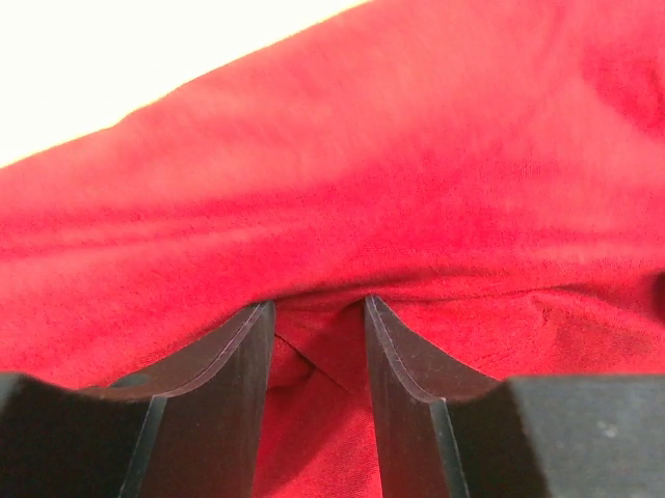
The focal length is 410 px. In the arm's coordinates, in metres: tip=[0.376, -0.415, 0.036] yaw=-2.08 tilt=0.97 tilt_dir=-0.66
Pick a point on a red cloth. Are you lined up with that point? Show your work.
Red cloth: at (451, 158)
Where the gripper would land if it went straight down: (313, 304)
Error right in the picture ≈ 0.057 m
Error up in the picture ≈ 0.060 m
Picture right, in the arm's axes = (cos(yaw), sin(yaw)) = (cos(-2.08), sin(-2.08)) = (-0.487, -0.873)
Picture up, in the arm's axes = (-sin(yaw), cos(yaw)) = (0.873, -0.487)
Move = error right · picture right + error up · picture up = 0.057 · (-0.487, -0.873) + 0.060 · (0.873, -0.487) = (0.025, -0.079) m
Target = tip + move = (0.376, -0.415) + (0.025, -0.079) = (0.401, -0.494) m
Distance to move = √(0.025² + (-0.079)²) = 0.083 m
Lined up (within 0.02 m)? 0.083 ≥ 0.02, so no
